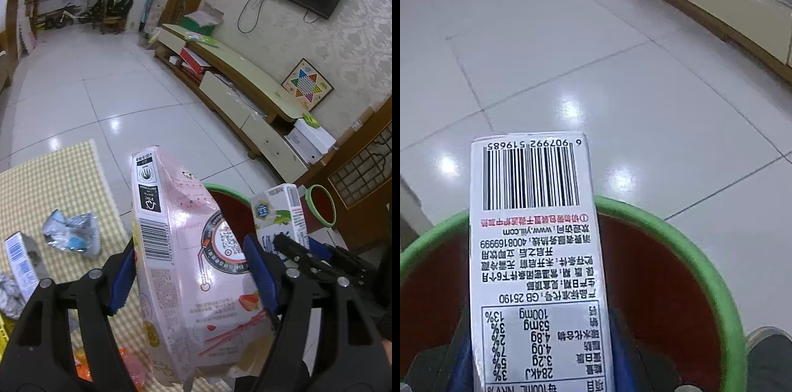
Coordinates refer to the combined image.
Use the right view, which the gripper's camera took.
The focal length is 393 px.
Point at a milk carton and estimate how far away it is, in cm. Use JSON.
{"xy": [540, 305], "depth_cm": 10.5}
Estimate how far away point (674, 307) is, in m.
0.277
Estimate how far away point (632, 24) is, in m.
1.220
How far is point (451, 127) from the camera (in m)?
1.125
